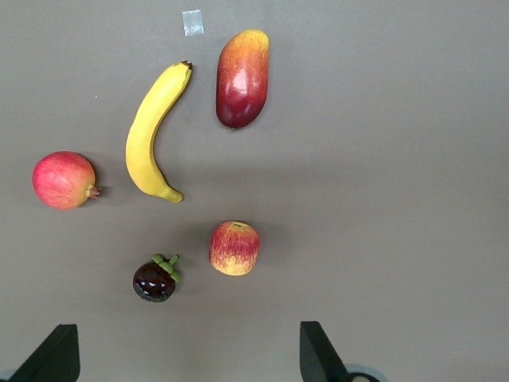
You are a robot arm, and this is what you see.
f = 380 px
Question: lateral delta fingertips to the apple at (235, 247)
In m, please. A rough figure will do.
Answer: Should be 0.04 metres to the right.

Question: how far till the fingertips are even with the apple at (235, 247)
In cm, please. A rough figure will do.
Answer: 33 centimetres forward.

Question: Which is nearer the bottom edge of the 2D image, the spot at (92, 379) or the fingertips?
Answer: The spot at (92, 379) is closer to the bottom edge than the fingertips.

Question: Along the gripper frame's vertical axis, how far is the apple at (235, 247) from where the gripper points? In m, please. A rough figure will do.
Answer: Go 0.04 metres down.

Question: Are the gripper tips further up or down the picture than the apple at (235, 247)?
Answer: The gripper tips are further down in the picture.

